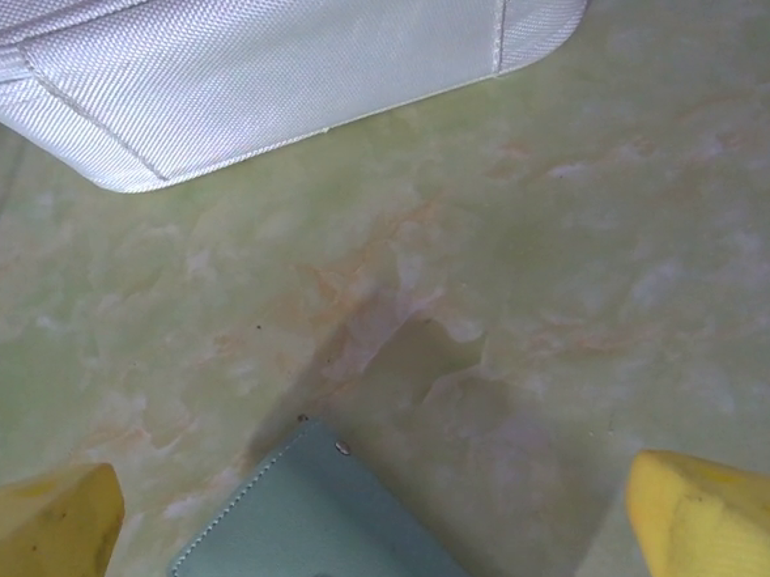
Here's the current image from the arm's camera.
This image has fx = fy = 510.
Break down the path from the hand to the card holder at column 334, row 525 into its three gripper-frame parts.
=> 0.011 meters to the left, 0.071 meters down, 0.050 meters forward
Would a 0.3 meters advance of the TCP along its approach vector fall short of the white case at column 268, row 60?
=> no
For alignment with the white case at column 268, row 60, how much vertical motion in the tool frame does the gripper need?
=> 0.068 meters up
Relative to the TCP, is the white case at column 268, row 60 off to the right?
=> no
